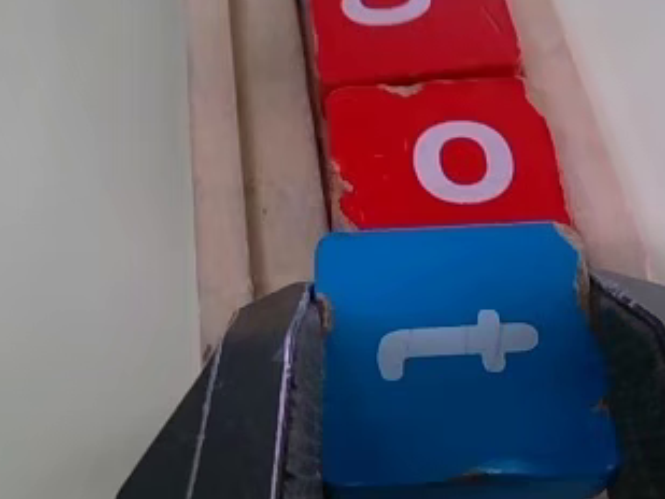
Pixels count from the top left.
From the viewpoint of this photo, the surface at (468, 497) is 86 millimeters away.
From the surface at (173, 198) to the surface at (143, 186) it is 6 millimeters.
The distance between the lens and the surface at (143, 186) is 130 millimeters.
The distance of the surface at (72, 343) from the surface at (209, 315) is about 19 millimeters.
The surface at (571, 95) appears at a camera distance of 129 millimeters.
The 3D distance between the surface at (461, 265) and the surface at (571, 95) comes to 46 millimeters.
